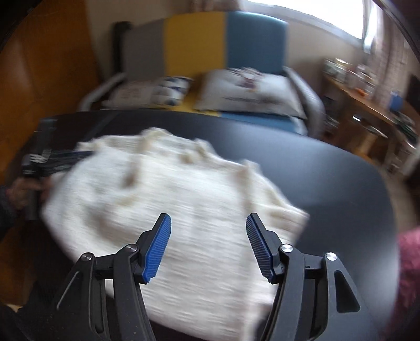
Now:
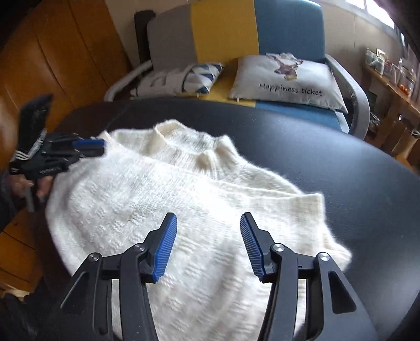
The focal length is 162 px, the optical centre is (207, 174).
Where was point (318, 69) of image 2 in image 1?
[278, 81]
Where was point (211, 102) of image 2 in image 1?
[186, 114]
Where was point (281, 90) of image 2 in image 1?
[242, 101]
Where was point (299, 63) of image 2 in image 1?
[260, 77]
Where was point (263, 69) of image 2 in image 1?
[227, 82]
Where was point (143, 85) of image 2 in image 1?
[118, 97]
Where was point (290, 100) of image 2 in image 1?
[251, 110]
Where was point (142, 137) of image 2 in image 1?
[133, 142]
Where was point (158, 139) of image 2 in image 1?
[146, 144]
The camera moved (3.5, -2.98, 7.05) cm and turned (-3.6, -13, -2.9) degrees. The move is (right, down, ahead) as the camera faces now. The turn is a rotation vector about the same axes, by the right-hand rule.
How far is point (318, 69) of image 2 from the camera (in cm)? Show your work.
In image 1: (278, 81)
Lens distortion: too large to triangulate
Estimated depth ~ 48.2 cm
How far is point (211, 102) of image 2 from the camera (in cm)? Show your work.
In image 1: (186, 114)
Lens distortion: too large to triangulate
Estimated depth ~ 32.4 cm
